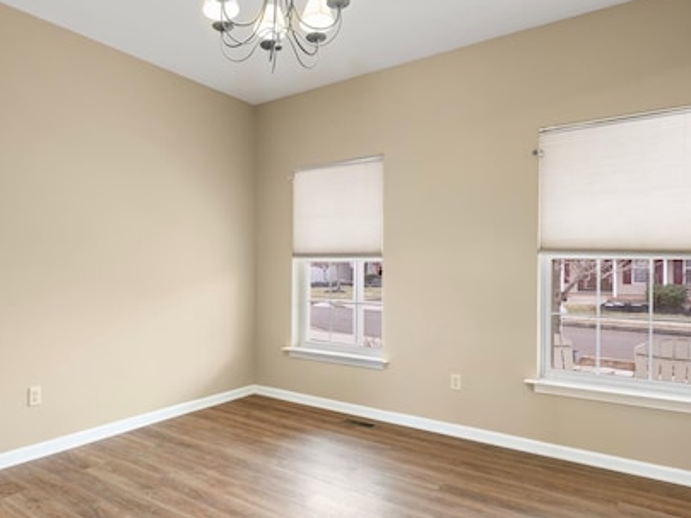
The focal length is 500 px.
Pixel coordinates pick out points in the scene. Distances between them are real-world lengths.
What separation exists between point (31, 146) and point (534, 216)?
3.40 meters

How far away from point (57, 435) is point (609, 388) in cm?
366

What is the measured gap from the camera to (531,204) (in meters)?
3.65

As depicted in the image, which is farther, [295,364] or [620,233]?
[295,364]

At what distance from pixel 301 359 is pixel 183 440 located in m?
1.42

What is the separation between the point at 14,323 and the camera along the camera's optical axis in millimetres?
2956

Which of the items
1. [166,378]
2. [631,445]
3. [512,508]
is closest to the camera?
[512,508]

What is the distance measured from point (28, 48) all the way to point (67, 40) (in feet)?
1.00

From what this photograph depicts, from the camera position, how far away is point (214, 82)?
436 cm

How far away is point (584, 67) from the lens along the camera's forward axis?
3.52 m

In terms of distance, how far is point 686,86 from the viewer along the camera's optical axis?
3250 mm

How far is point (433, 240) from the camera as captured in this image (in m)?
4.02

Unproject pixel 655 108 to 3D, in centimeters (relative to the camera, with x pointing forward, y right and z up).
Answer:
(331, 181, 89)

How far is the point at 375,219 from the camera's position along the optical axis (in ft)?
14.2

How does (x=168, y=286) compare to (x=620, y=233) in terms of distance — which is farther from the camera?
(x=168, y=286)

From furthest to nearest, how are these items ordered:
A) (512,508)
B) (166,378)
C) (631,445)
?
(166,378) → (631,445) → (512,508)

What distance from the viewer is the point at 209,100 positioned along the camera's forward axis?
4.45m

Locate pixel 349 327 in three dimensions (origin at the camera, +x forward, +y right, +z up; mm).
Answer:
(4549, 12, -619)

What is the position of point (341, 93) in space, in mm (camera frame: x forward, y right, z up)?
(4437, -66, 1435)

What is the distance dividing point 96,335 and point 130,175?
126 centimetres

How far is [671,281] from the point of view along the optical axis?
3.34 meters

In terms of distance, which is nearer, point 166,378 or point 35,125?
point 35,125

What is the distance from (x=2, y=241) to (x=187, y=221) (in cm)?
154
